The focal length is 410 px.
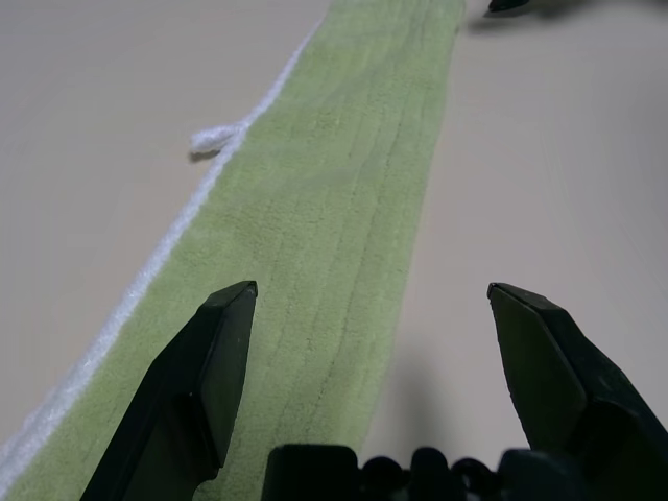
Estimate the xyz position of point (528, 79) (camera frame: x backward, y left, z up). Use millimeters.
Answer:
(-317, -152, 136)

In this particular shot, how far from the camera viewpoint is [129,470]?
0.201ft

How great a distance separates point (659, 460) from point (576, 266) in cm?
17.5

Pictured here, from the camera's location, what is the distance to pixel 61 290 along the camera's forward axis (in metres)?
0.205

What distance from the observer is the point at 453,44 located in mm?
347

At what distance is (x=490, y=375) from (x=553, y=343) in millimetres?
107

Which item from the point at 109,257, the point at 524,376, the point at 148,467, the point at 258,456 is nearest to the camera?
the point at 148,467

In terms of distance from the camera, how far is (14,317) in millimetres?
197

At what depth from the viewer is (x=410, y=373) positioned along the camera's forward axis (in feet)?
0.603

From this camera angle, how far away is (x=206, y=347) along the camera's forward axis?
8.6 cm

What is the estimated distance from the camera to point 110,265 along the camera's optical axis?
21.4 cm

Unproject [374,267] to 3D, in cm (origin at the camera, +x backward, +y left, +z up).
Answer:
(-20.7, -2.0, -0.6)

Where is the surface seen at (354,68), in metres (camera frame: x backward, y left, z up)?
(-0.316, -0.016, 0.144)

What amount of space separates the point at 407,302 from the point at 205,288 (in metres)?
0.098

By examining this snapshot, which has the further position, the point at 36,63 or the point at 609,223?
the point at 36,63

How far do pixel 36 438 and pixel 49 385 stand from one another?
0.072 ft

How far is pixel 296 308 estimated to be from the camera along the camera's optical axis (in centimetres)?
19.2

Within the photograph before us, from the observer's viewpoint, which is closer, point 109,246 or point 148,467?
point 148,467

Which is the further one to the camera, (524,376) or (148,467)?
(524,376)

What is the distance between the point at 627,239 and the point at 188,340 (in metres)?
0.242

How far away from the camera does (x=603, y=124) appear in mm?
287

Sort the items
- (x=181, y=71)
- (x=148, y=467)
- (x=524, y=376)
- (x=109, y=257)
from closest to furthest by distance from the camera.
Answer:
1. (x=148, y=467)
2. (x=524, y=376)
3. (x=109, y=257)
4. (x=181, y=71)

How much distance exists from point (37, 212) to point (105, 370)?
4.67 inches
